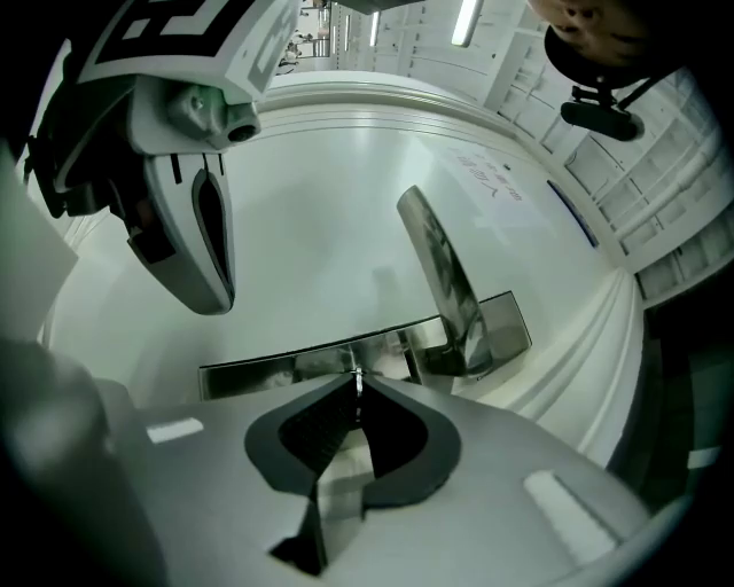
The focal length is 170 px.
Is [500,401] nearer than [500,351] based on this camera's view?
Yes

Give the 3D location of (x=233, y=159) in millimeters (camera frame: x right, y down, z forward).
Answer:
(-255, -251, 237)

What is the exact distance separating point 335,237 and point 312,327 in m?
0.097

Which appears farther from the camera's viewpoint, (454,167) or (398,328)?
(454,167)

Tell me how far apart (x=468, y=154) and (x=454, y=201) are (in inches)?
9.95

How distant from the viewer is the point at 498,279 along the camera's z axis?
0.184 m

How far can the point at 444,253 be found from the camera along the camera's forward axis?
0.100 meters

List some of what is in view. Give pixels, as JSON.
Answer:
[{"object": "key", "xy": [358, 375]}]

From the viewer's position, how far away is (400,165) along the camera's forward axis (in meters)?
0.255

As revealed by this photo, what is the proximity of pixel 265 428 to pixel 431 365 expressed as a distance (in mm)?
114

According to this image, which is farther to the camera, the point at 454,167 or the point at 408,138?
the point at 408,138

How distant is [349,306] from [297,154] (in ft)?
0.953

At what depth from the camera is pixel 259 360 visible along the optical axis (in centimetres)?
12.4

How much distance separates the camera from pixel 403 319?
0.503 ft

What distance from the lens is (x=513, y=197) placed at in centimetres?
27.3

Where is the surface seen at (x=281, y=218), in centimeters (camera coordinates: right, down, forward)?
(-10.0, -8.5, 18.5)

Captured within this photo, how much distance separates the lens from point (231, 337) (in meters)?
0.129

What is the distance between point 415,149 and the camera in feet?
0.955
